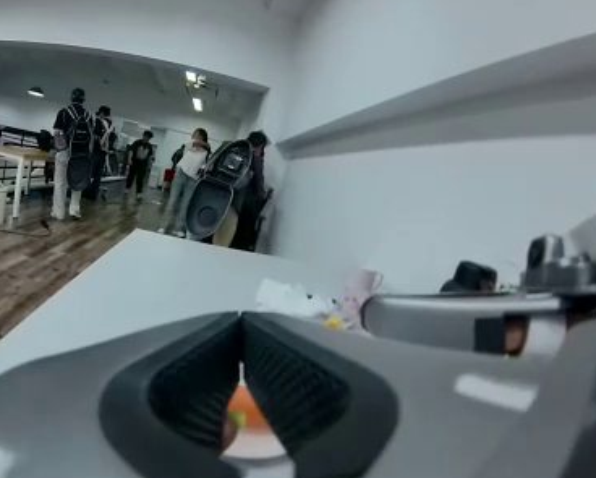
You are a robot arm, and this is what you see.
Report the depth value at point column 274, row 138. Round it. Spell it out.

two hundred forty-six centimetres

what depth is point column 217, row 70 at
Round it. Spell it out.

two hundred seven centimetres

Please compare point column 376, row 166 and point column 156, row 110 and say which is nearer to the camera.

point column 376, row 166

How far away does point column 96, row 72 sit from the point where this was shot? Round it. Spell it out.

two hundred sixty-one centimetres

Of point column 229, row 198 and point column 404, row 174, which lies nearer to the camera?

point column 404, row 174

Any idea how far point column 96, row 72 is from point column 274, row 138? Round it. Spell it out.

three hundred sixty centimetres

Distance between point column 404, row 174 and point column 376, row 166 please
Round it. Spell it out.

twenty-one centimetres

